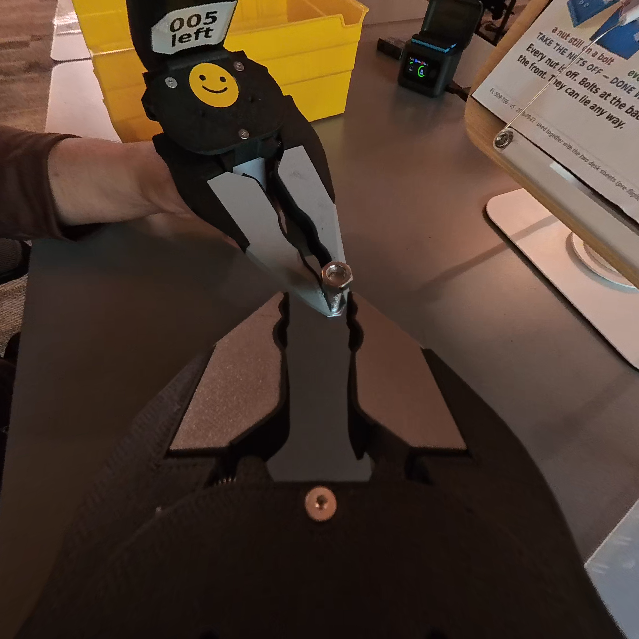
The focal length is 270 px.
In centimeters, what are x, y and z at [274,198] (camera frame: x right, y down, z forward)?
(-3.3, -8.8, 19.3)

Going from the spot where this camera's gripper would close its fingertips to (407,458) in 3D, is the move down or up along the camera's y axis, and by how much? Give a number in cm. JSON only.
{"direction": "down", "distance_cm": 4.6}

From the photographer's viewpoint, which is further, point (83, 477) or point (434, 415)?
point (83, 477)

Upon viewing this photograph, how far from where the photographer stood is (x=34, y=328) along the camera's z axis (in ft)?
0.72

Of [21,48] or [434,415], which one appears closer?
[434,415]

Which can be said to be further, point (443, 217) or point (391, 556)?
point (443, 217)

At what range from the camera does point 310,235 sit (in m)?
0.17

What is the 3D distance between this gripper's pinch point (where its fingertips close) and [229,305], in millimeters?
115

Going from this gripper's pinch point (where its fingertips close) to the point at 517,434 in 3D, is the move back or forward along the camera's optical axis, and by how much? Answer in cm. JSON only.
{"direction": "forward", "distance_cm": 4.1}

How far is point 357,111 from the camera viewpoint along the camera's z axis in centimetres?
39.0

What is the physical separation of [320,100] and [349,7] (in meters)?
0.09

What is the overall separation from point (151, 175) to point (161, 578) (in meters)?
0.24

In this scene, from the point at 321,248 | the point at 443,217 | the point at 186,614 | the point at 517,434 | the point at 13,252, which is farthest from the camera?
the point at 13,252

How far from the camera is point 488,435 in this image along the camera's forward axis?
66 millimetres

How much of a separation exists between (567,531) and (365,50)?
0.68 m

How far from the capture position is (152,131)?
11.43 inches

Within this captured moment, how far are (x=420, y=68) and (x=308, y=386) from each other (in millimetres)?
487

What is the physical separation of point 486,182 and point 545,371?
234mm

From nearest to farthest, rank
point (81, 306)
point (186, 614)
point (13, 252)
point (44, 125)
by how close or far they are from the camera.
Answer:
point (186, 614)
point (81, 306)
point (13, 252)
point (44, 125)

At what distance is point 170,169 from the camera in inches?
5.67

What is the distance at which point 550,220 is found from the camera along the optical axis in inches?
11.47

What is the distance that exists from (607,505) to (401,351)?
210 mm

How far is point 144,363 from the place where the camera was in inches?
8.28

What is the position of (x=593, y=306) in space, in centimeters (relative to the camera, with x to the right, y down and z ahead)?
(24.6, -1.2, 24.1)

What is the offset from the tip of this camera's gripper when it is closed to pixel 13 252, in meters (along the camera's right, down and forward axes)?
(-0.377, -0.069, 0.178)

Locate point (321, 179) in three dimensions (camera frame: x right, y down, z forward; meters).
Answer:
(0.002, -0.088, 0.169)

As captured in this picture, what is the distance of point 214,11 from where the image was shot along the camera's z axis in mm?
125
